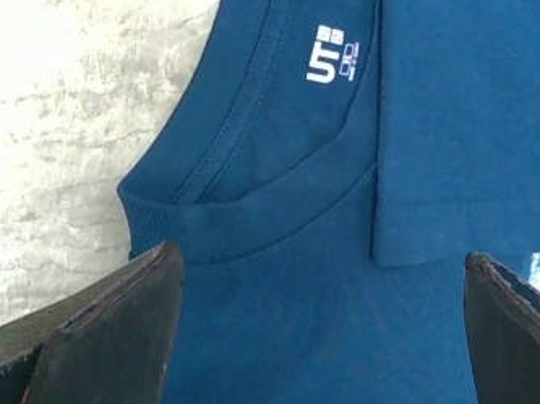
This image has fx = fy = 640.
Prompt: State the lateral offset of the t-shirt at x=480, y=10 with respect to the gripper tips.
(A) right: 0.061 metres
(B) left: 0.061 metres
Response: A

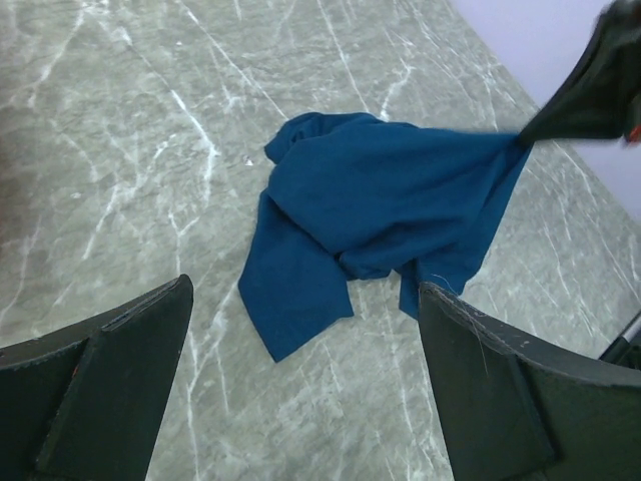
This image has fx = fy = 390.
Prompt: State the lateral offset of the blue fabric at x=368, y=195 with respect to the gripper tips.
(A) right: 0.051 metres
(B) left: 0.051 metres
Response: A

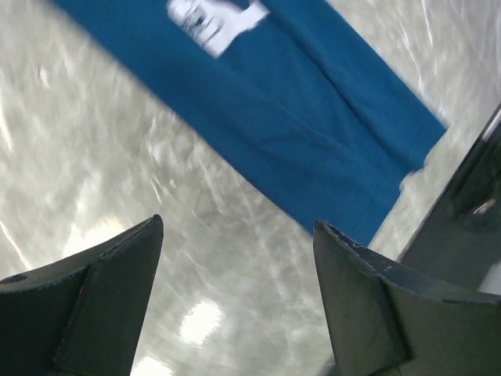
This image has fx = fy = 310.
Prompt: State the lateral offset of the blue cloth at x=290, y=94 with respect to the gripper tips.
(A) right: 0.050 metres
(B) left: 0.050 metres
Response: A

